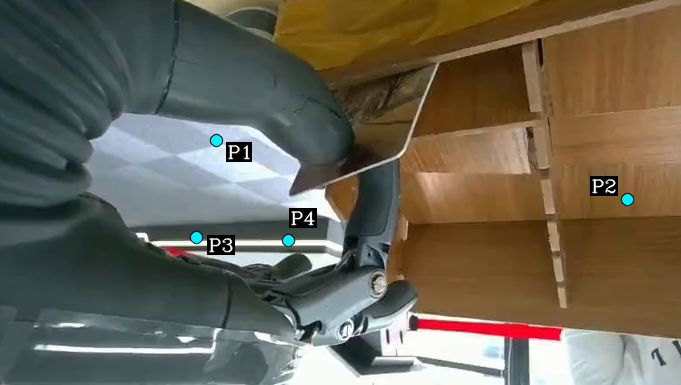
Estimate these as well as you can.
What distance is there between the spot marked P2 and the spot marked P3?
Estimated: 3.84 m.
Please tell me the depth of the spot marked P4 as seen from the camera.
Approximately 3.59 m.
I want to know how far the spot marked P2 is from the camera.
Estimated at 0.20 m.
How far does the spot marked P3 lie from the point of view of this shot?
It's 3.69 m away.
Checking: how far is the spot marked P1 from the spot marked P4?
They're about 1.55 m apart.
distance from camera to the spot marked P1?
Approximately 2.25 m.
